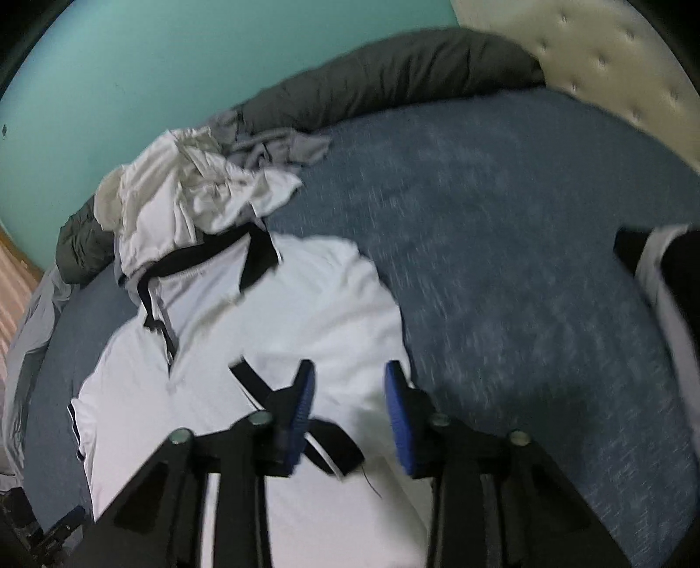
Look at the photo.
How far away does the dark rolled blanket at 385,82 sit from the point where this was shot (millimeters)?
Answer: 431
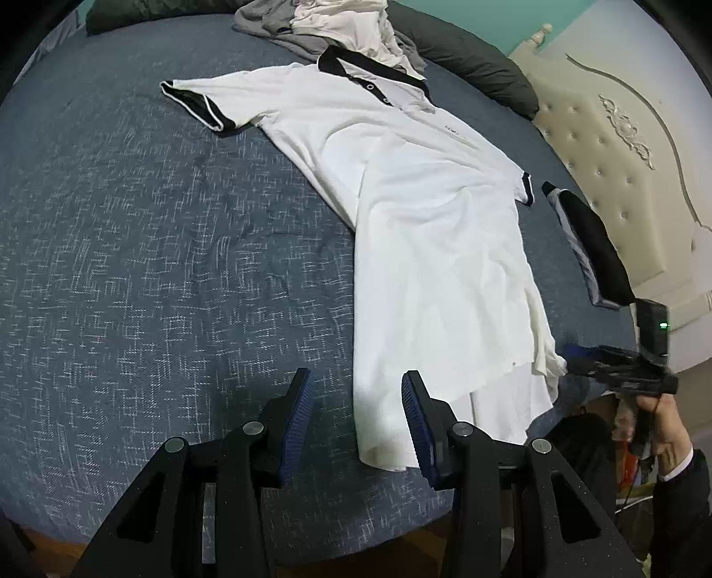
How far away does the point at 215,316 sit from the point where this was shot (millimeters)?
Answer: 179
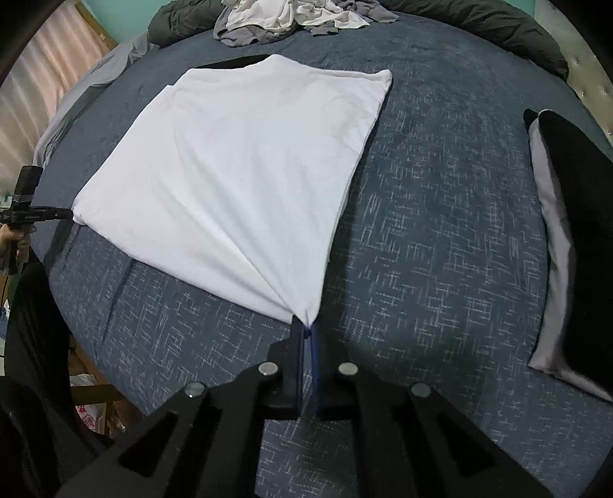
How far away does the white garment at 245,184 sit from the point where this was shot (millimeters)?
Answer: 198
